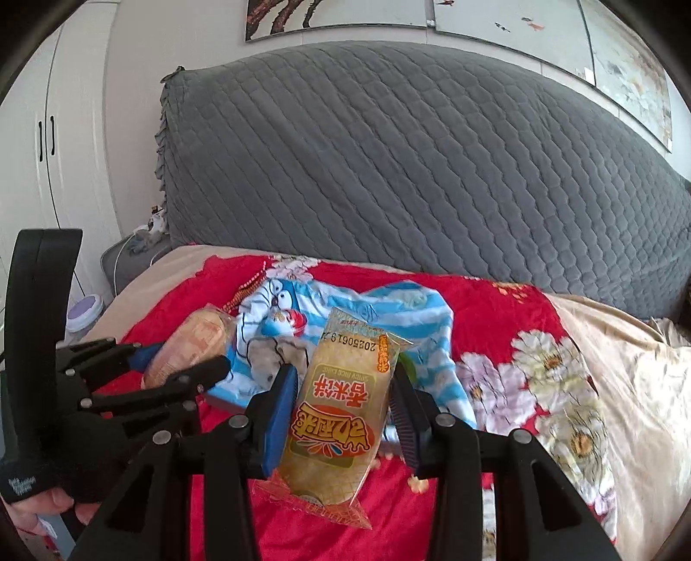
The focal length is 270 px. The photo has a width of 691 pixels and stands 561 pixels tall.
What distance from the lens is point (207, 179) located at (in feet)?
2.024

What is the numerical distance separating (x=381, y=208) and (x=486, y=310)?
322 millimetres

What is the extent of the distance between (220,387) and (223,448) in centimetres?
25.1

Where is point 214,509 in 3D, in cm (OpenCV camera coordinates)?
(-2.8, 4.5, 3.9)

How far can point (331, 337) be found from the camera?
0.116 metres

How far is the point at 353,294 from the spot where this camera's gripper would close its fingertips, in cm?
30.2

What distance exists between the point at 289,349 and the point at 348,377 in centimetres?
23.4

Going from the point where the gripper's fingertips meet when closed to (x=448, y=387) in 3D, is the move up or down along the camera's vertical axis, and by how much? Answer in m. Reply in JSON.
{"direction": "down", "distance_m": 0.056}

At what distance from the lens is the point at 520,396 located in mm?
283

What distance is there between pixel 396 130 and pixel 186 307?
57.1cm

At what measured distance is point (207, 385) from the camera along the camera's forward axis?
14.7 cm

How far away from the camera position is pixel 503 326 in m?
0.392

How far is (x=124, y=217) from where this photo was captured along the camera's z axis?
1073 mm

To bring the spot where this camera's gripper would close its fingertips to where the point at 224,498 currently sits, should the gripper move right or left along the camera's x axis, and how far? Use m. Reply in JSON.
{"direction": "left", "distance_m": 0.028}

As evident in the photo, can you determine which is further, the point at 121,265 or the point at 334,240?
the point at 121,265

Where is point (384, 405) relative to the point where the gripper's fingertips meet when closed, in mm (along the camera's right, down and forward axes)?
(15, 5, -29)

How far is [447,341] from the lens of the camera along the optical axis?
1.061ft

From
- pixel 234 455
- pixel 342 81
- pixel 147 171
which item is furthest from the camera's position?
pixel 147 171

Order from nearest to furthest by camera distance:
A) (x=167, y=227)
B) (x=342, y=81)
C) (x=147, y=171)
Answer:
(x=342, y=81)
(x=167, y=227)
(x=147, y=171)

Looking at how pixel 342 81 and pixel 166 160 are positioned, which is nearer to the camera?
pixel 342 81

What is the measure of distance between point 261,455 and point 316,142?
0.629 m

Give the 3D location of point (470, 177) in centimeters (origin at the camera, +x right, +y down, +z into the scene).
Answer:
(28.5, -27.8, 49.8)

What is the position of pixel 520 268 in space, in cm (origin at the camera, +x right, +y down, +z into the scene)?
(44.4, -8.4, 55.5)

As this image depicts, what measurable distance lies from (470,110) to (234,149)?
58.6 centimetres

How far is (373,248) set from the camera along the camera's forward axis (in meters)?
0.624

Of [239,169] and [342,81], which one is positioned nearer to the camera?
[342,81]

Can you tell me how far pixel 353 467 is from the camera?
8.5cm
